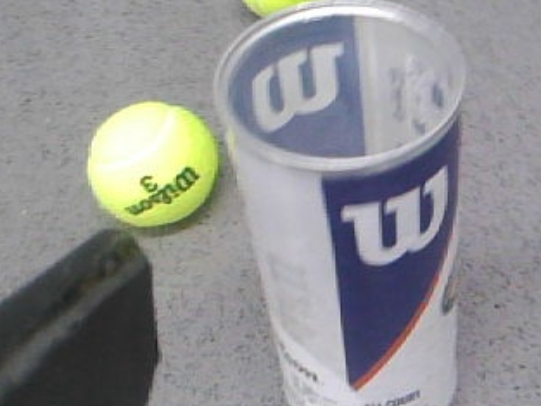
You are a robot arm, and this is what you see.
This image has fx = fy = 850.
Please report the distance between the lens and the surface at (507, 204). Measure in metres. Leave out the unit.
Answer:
0.465
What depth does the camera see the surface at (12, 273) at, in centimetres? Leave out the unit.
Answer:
48.7
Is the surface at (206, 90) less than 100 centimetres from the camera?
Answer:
yes
